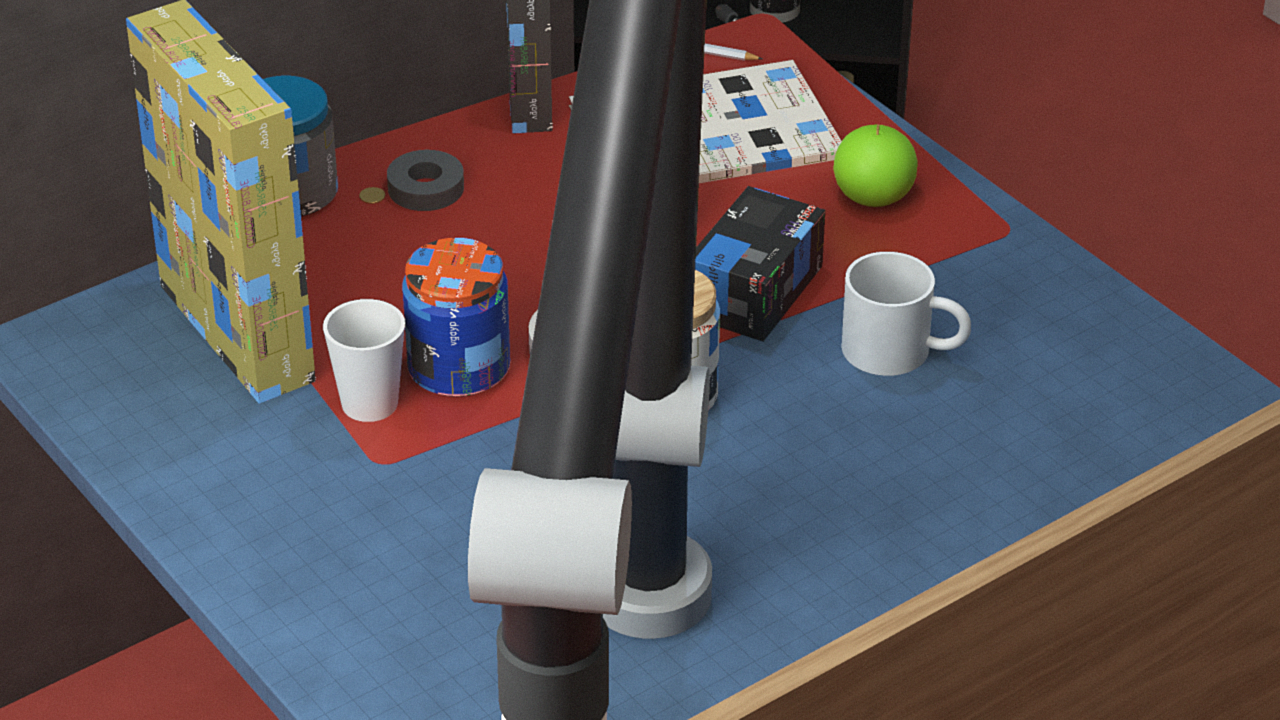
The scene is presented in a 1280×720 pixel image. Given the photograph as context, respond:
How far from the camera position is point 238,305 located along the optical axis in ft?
8.018

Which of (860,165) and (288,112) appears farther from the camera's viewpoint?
(860,165)

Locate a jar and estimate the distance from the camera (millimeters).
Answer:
(456, 317), 2435 millimeters

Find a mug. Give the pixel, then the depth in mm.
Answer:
(893, 314), 2479 mm

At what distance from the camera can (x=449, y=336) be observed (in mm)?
2448

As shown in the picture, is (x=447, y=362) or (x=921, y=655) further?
(x=447, y=362)

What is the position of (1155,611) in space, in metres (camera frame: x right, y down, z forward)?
(0.396, 0.193, 2.238)

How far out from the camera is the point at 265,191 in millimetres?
2363

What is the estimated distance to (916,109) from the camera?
167.68 inches

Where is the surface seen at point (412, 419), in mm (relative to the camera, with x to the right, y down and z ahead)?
(-193, 51, 2475)

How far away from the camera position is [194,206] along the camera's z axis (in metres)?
2.452

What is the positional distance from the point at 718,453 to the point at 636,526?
0.234 metres

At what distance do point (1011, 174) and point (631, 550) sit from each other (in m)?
2.008

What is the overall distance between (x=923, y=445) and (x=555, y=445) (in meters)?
0.874

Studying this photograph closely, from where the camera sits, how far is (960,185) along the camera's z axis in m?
2.736

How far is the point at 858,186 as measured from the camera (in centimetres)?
267.2

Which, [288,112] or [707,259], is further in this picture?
[707,259]

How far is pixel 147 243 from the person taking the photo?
10.153 feet

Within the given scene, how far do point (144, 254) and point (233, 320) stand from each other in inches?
26.05
